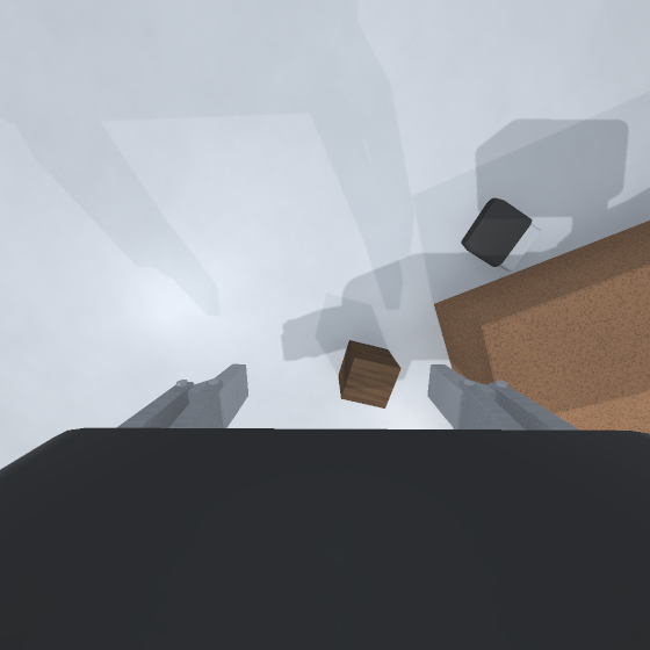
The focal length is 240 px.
Q: what depth is the block @ (367,374) at
Roughly is fine.
A: 0.15m.
Q: What depth would a depth sensor at the camera report for the box @ (564,332)? Roughly is fine.
A: 0.12m.
Q: What's the front-to-back distance from the surface at (385,22) to the surface at (24,452), relative to the camera? Roughly is fine.
A: 0.08m.
Q: Give an estimate of the distance between the block @ (367,374) and the plug @ (500,235). Roughly is fine.
A: 0.12m.
Q: How far away does the plug @ (500,235) sit from the point where this was shot? Roughly is fine.
A: 0.15m.
Q: How much is the distance from the box @ (564,332) to the surface at (345,42)? Roughly is fine.
A: 0.19m.
Q: dist the surface at (385,22) to the surface at (587,233)? Roughly is fine.
A: 0.18m.
Q: what's the real distance the surface at (265,144) to the surface at (24,452)
Roughly is fine.
A: 0.32m.
